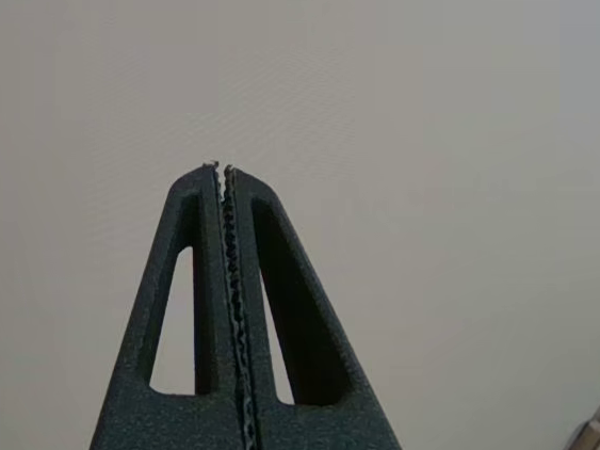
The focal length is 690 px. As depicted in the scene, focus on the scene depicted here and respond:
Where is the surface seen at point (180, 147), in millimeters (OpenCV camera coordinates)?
(-84, -54, 477)

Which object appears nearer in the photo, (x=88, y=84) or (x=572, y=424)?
(x=88, y=84)

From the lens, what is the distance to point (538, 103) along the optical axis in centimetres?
49.2

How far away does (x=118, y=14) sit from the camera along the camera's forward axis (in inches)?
16.35

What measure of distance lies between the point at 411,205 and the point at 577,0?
164 millimetres

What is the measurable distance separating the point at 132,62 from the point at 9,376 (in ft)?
1.094

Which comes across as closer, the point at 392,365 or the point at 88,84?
the point at 88,84

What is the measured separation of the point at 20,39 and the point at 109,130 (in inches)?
3.30

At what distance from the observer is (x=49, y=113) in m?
0.448

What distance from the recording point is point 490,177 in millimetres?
522

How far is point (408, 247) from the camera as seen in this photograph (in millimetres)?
552

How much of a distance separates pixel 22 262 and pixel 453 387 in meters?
0.390

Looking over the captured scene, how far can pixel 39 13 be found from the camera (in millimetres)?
408

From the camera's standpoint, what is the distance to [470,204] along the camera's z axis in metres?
0.533

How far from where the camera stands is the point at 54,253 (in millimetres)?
518

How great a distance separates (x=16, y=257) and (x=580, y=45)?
1.368 ft

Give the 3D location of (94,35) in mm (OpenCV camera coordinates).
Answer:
(-129, -120, 421)

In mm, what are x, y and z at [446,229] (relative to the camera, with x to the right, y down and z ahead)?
(103, 4, 545)

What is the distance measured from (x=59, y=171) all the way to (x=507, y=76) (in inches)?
12.02

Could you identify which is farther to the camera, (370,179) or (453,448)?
(453,448)

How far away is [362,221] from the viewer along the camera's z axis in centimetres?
53.2
